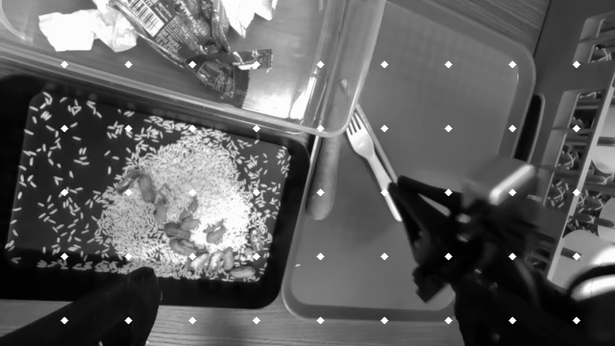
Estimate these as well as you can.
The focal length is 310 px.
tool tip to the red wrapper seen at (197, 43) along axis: 23.2 cm
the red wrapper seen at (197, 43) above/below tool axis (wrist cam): Up 5.4 cm
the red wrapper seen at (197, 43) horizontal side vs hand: Left
